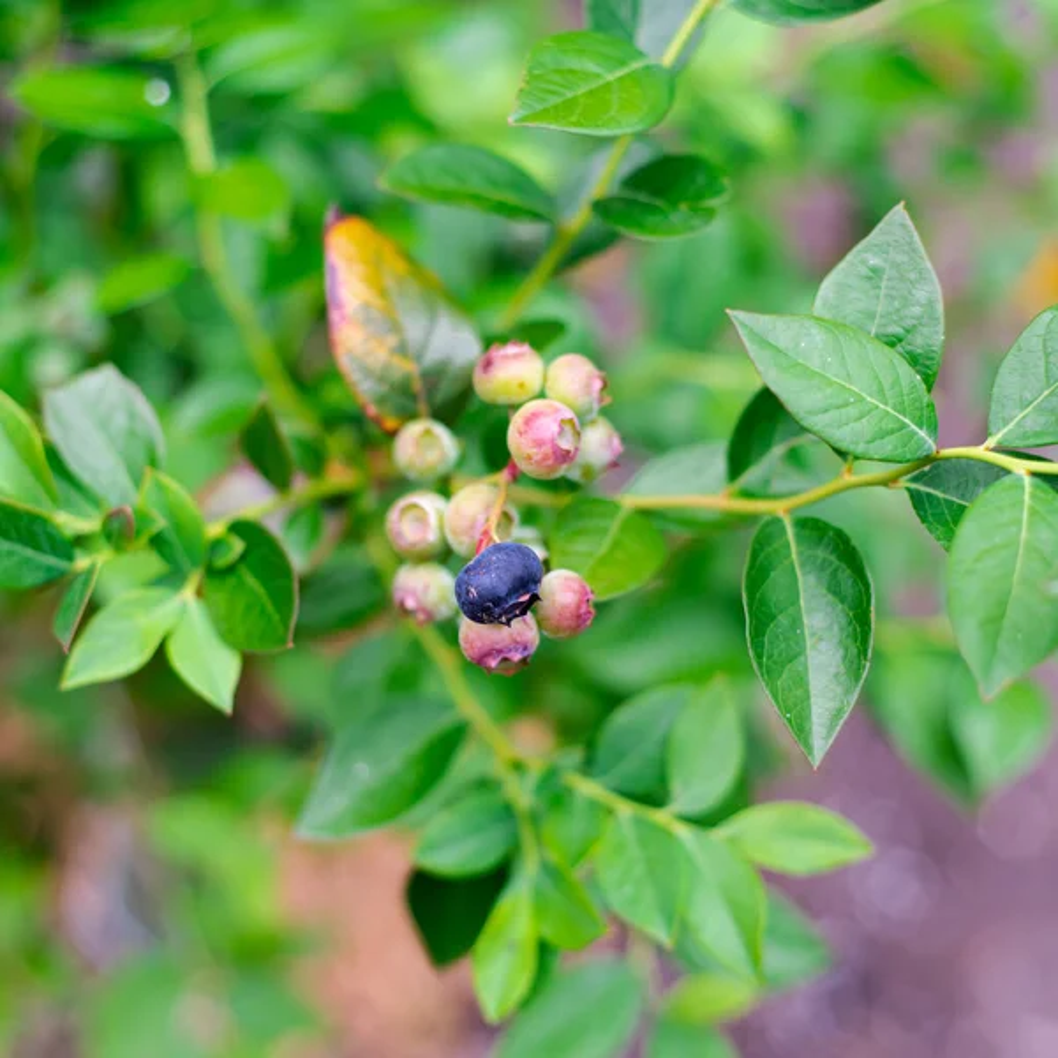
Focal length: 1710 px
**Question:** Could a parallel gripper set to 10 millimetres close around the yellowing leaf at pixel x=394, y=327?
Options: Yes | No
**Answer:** No

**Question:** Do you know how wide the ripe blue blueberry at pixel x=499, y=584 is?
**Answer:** 13 millimetres.

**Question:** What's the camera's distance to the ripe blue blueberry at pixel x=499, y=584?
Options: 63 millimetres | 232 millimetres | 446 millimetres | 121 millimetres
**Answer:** 232 millimetres

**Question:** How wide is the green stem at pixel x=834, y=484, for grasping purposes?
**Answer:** 2 millimetres.

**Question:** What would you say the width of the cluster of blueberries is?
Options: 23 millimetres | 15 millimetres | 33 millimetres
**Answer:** 33 millimetres

